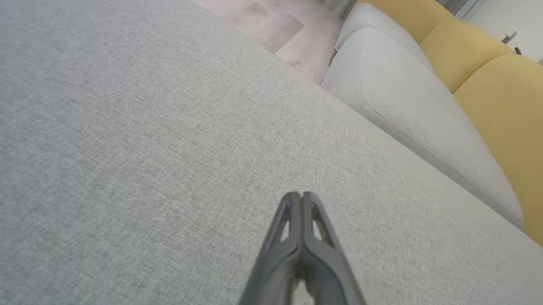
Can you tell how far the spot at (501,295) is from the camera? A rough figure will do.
10 in
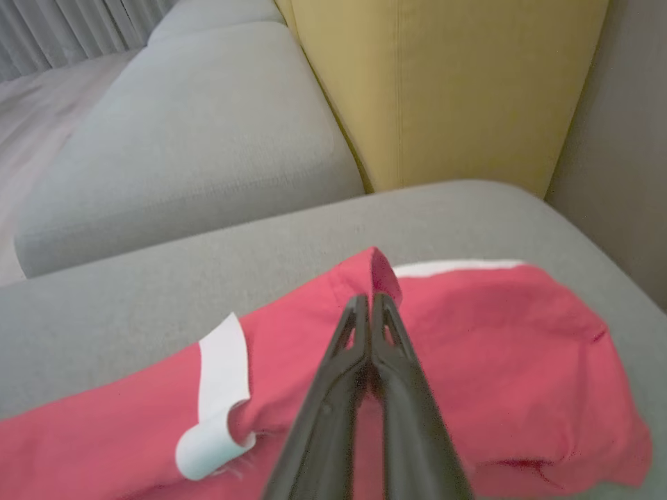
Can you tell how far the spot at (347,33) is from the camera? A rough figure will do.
21 in
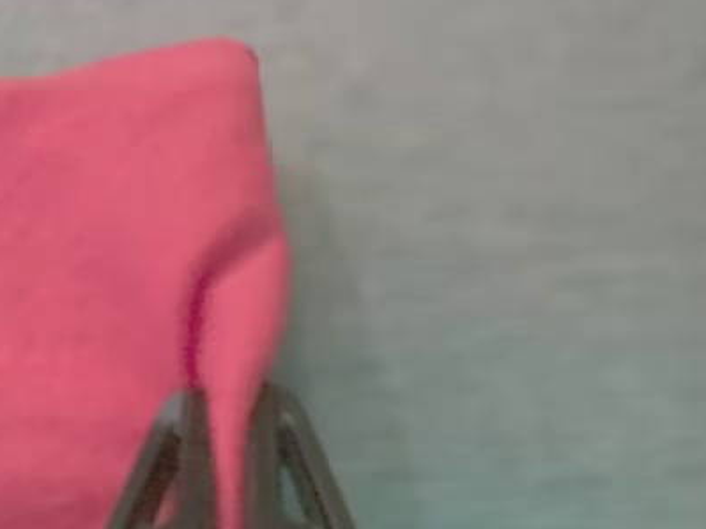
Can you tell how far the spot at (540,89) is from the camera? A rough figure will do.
7 in
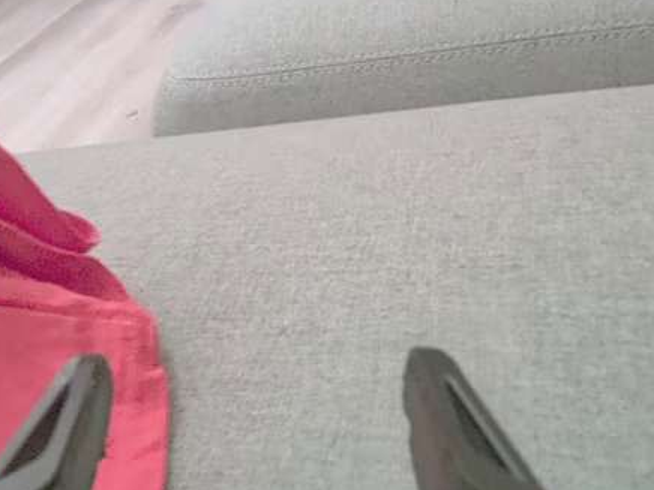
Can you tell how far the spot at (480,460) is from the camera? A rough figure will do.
3 in
